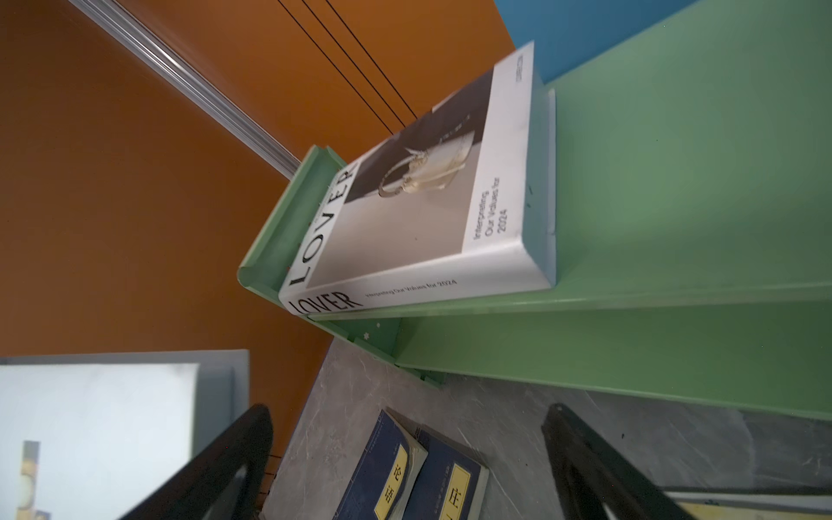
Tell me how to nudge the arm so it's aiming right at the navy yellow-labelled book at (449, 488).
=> Move 0.054 meters right and 0.346 meters down.
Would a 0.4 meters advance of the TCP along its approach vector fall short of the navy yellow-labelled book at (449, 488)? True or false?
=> false
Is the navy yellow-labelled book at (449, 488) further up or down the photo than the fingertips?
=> The navy yellow-labelled book at (449, 488) is further down in the photo.
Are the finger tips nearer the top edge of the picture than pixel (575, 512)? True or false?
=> True.
